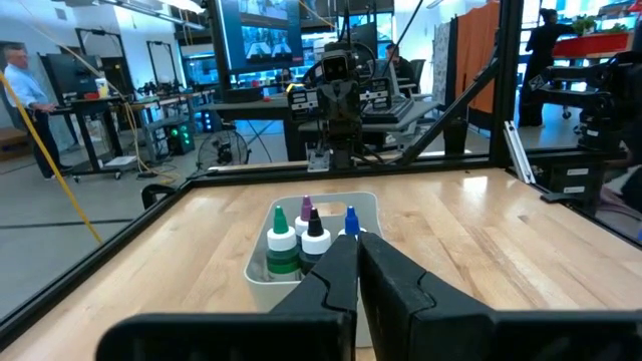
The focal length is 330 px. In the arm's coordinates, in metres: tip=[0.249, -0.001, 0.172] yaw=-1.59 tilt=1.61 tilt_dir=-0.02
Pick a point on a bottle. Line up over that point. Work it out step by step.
Bottle: at (282, 256)
Going straight down, the gripper lands: below the image
Offset right in the image ≈ -0.059 m
Offset up in the image ≈ 0.175 m
Image right, in the arm's axes = (cos(yaw), sin(yaw)) = (cos(-1.59), sin(-1.59)) = (-0.019, -1.000)
Image up, in the arm's axes = (-sin(yaw), cos(yaw)) = (1.000, -0.019)
Move = offset right * image right + offset up * image up = -0.059 * (-0.019, -1.000) + 0.175 * (1.000, -0.019) = (0.176, 0.056) m
Target = tip + move = (0.249, -0.001) + (0.176, 0.056) = (0.425, 0.055) m
Length of the move = sqrt(0.176^2 + 0.056^2) = 0.185 m
Lined up to begin with (within 0.02 m)? 0.185 >= 0.02, so no
